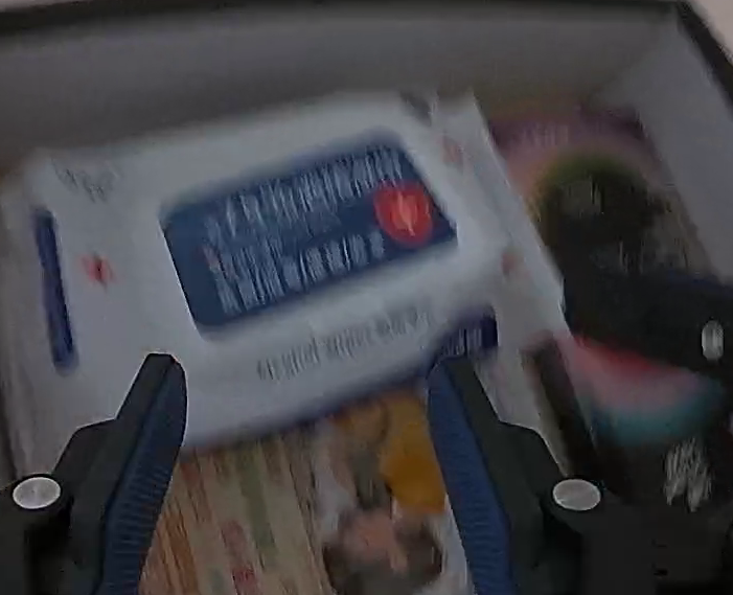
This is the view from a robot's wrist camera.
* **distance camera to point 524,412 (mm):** 217
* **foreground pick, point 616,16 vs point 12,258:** point 12,258
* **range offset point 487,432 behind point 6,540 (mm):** 33
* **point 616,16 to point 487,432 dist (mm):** 210
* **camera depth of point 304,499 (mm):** 182
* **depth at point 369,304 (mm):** 169
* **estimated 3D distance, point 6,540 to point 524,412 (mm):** 180
